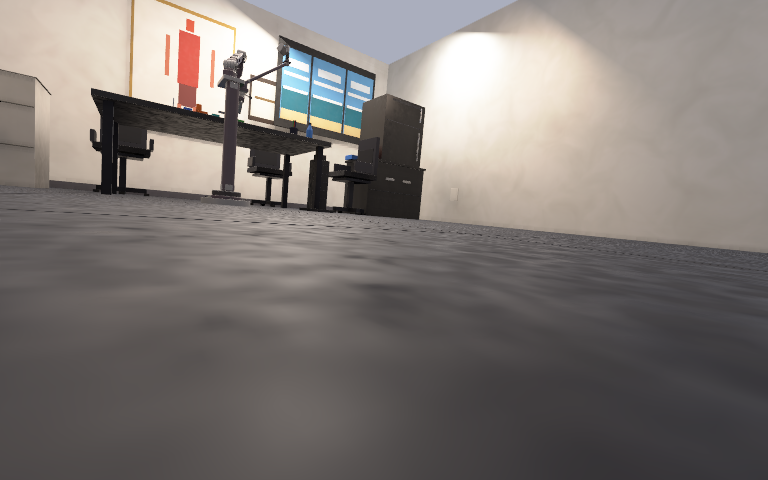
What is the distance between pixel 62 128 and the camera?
158.06 inches

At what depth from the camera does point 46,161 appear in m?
2.83

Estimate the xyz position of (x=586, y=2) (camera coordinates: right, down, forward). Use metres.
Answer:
(2.336, -2.739, 3.782)

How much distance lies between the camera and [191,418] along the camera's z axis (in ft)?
0.20

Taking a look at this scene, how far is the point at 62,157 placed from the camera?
404.4 centimetres

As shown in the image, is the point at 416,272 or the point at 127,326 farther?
the point at 416,272

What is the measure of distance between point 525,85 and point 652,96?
147.9cm

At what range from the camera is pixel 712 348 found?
0.422ft

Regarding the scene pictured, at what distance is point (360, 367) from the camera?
87 millimetres

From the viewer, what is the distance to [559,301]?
0.618 ft

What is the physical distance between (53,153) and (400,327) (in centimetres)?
569.4

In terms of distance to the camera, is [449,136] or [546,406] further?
[449,136]

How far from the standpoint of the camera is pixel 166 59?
4.52m

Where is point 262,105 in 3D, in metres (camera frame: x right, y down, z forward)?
(-1.978, -2.190, 5.340)

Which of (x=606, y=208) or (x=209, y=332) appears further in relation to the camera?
(x=606, y=208)

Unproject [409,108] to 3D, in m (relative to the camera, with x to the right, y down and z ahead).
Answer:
(0.353, -1.819, 4.536)

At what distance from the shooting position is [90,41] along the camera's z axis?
4.07 meters

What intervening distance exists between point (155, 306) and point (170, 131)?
405.6 cm

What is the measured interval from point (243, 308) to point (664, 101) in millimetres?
4377

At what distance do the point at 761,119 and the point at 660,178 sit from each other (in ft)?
2.49

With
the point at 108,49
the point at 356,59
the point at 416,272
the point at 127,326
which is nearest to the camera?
the point at 127,326

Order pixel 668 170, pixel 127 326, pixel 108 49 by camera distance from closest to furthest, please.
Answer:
pixel 127 326 < pixel 668 170 < pixel 108 49

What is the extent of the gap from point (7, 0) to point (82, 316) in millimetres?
6030
